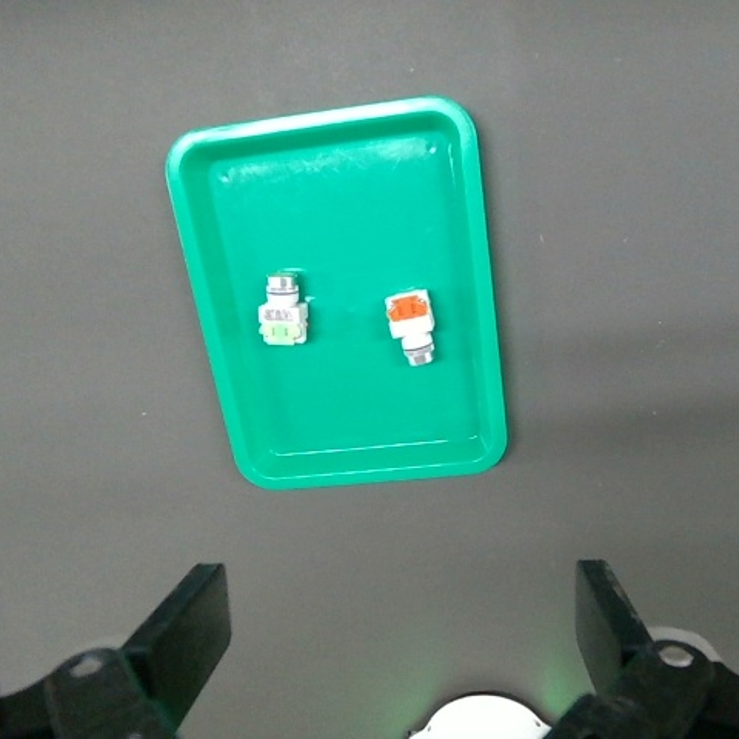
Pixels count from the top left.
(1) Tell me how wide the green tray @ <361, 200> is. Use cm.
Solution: approx. 26.3 cm
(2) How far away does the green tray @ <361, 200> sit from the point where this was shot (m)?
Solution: approx. 0.523 m
